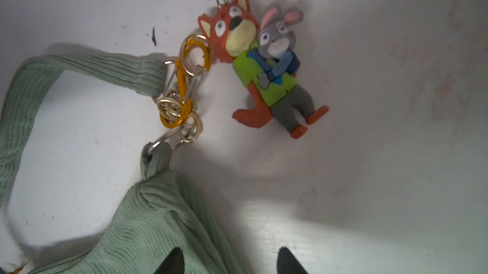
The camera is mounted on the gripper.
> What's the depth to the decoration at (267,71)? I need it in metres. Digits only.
0.091
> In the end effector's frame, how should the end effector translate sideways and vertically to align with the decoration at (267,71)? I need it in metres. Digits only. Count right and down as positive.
[+0.018, -0.081]
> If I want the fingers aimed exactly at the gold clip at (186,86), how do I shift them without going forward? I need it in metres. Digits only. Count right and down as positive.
[-0.028, -0.072]
